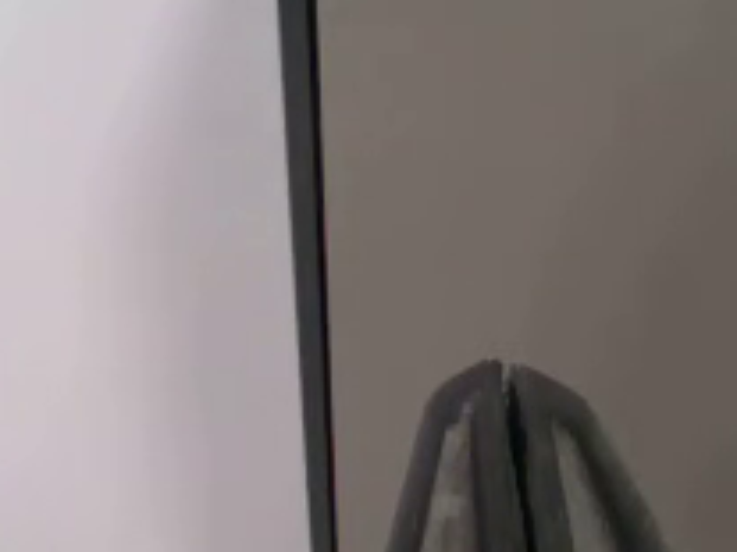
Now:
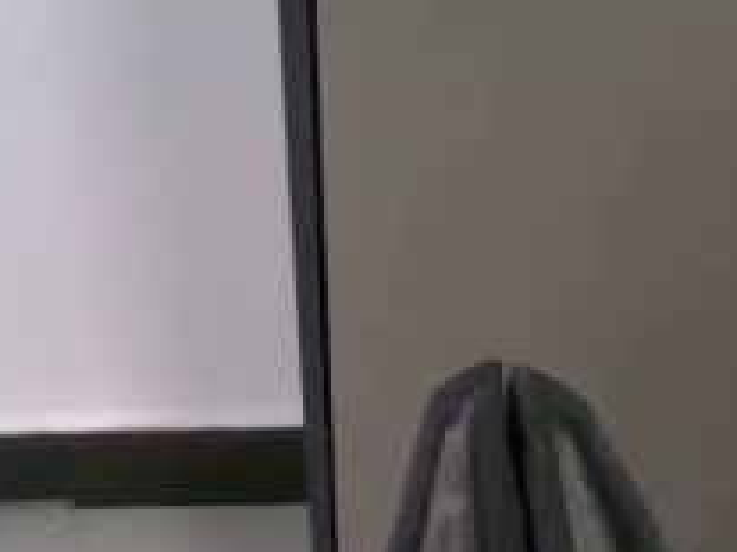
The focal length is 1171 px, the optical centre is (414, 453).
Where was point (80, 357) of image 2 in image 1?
out of view
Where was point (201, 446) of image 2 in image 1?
out of view
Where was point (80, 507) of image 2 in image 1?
out of view
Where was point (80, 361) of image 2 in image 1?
out of view
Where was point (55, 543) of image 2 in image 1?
out of view
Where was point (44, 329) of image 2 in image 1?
out of view
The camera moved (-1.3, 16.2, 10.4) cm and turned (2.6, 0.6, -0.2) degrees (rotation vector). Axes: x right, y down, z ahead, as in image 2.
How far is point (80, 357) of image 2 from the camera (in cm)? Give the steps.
Match in image 1: out of view, so can't triangulate
Depth ~ 61.1 cm
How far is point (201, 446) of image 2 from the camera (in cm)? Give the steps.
Match in image 1: out of view, so can't triangulate
Depth ~ 64.1 cm
